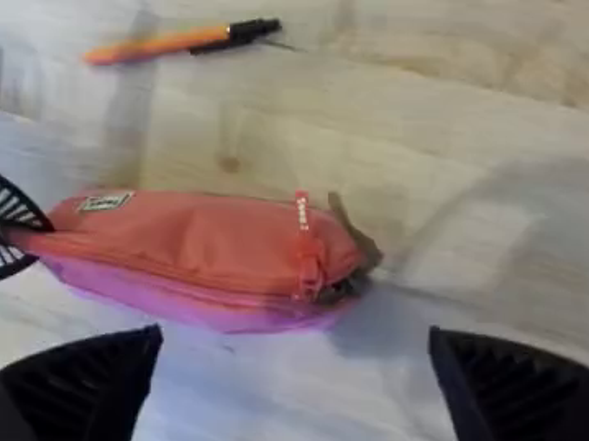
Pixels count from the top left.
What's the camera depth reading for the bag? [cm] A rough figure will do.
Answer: 35 cm
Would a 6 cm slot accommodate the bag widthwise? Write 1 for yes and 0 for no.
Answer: 0
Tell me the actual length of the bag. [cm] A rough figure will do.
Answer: 21 cm
